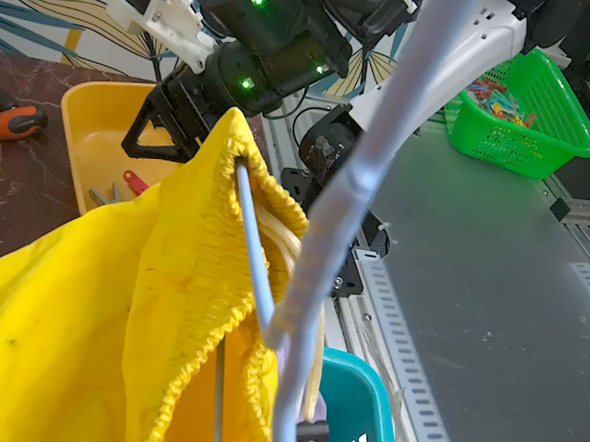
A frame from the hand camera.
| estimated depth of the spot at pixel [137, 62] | 740 mm. |
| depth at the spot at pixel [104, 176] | 541 mm. |
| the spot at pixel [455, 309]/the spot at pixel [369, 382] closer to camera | The spot at pixel [369, 382]. |
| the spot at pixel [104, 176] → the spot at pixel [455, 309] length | 453 mm. |
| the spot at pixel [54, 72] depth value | 647 mm. |
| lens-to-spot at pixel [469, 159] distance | 848 mm. |
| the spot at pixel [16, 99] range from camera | 586 mm. |
